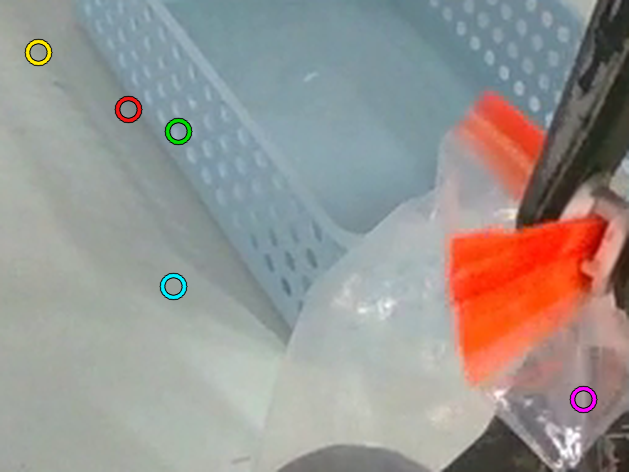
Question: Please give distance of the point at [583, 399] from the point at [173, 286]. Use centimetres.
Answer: 37.8

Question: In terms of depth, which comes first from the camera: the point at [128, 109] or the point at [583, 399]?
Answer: point at [583, 399]

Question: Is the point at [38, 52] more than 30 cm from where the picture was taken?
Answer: Yes

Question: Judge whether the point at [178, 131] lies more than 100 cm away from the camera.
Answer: No

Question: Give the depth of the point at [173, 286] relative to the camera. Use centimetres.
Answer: 48.2

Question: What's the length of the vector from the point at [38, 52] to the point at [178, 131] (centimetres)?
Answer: 10.9

